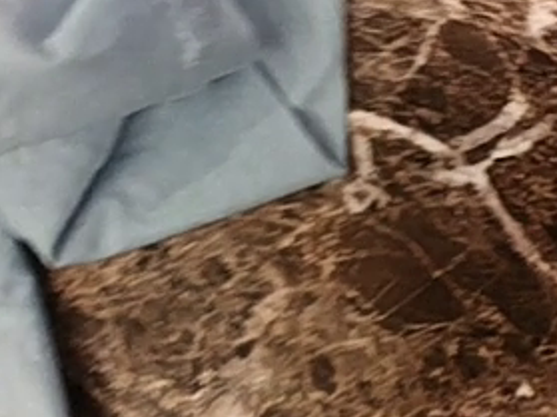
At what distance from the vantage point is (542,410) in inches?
6.42

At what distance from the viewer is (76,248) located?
18.5 centimetres

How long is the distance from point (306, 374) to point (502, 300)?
2.11 inches

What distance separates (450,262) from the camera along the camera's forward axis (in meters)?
0.171

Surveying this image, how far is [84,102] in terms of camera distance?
0.152m

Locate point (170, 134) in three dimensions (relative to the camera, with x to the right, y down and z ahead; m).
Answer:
(-0.029, -0.020, 0.181)

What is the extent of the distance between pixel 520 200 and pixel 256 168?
6.9 centimetres

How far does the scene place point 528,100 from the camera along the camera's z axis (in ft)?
0.559

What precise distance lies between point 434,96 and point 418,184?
0.078ft

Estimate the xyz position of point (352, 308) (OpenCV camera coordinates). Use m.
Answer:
(0.019, 0.026, 0.176)

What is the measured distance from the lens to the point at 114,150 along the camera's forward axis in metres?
0.182

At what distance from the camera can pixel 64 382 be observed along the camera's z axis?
19.0 centimetres

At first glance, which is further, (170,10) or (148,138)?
(148,138)

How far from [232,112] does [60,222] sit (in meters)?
0.055

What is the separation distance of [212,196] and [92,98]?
0.043 metres

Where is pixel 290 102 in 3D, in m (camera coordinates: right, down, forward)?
(0.003, -0.028, 0.178)

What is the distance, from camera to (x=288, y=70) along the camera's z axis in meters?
0.178

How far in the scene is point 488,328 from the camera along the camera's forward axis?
16.8 centimetres

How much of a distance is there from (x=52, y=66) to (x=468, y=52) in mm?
106

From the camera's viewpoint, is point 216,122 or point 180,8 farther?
point 216,122
